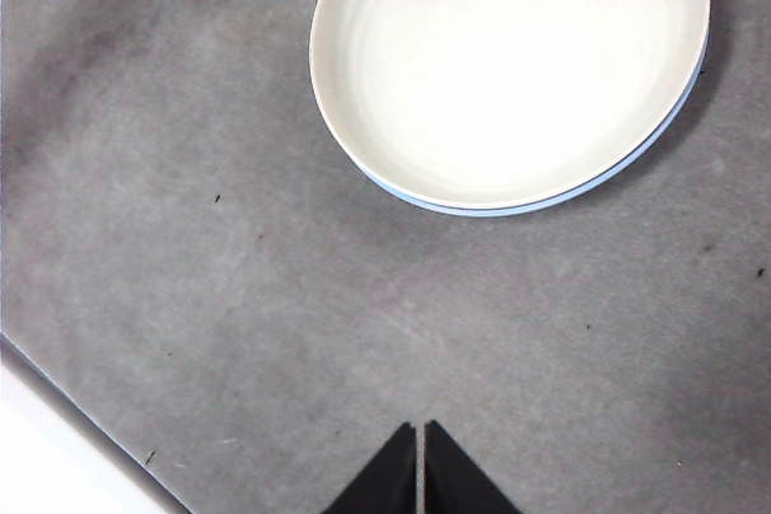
The white plate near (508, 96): lateral and vertical shift needed to align the TCP? Tell me briefly. Slide 48 millimeters to the right and 64 millimeters up.
How far does the hand have to reach forward to get level with the white plate? Tell me briefly. About 223 millimeters.
